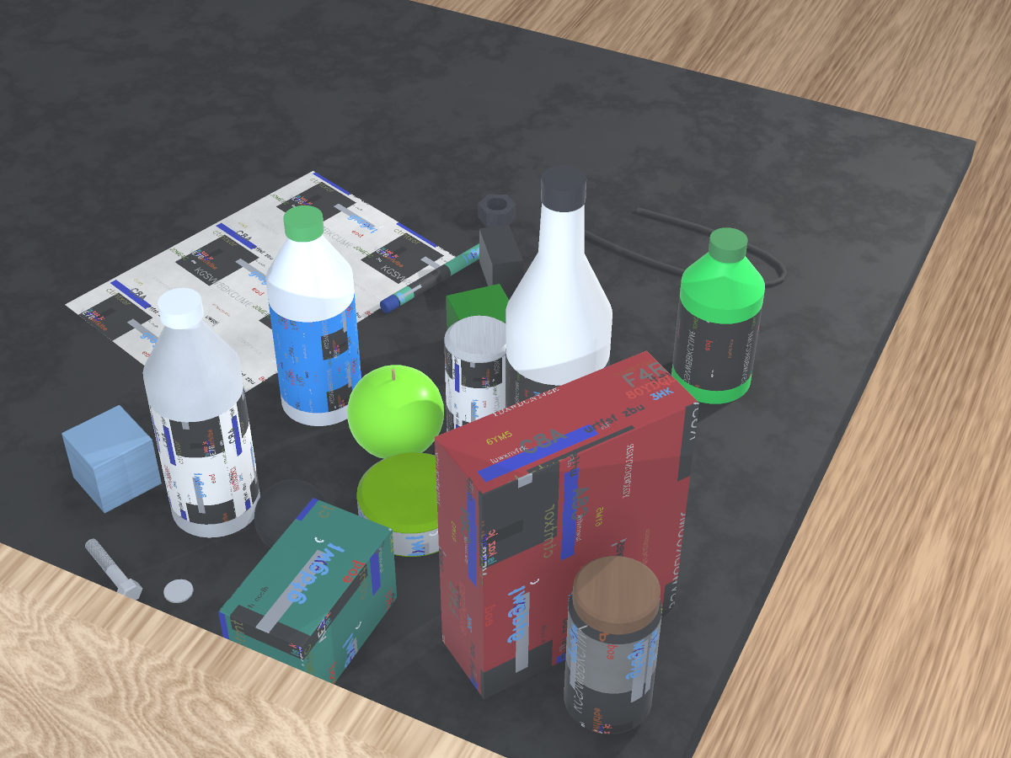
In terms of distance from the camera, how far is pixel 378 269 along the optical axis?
1.412 meters

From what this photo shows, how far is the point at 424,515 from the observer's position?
1134 millimetres

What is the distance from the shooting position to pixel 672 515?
103.9 centimetres

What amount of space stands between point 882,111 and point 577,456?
6.571 feet

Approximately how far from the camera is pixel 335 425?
4.121 feet

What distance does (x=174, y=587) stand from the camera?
1124mm

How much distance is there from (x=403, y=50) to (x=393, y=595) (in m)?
0.802

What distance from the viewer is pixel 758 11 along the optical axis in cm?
303.5

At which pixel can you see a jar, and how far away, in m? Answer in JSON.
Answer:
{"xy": [612, 644], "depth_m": 0.960}

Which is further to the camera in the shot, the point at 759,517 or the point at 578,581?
the point at 759,517

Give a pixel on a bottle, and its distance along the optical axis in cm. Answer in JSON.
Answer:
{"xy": [719, 321], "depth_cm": 121.7}

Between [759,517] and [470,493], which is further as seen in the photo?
[759,517]

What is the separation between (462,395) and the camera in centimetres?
114.7

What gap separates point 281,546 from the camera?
105.5cm

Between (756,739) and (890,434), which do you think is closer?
(756,739)

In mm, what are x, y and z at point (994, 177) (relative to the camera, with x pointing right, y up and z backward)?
(844, 348, -2605)

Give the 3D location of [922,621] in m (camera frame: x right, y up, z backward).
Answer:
(0.520, -0.302, -1.885)

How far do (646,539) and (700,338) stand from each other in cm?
25.0

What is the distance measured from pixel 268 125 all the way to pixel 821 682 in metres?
0.920
